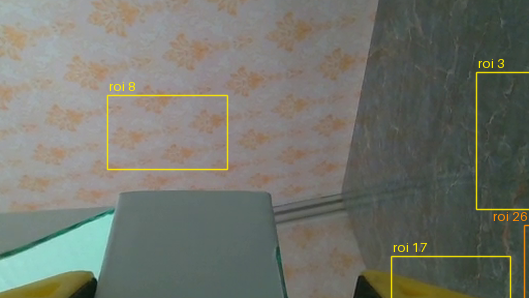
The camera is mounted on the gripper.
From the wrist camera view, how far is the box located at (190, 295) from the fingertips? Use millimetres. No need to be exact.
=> ~10 mm
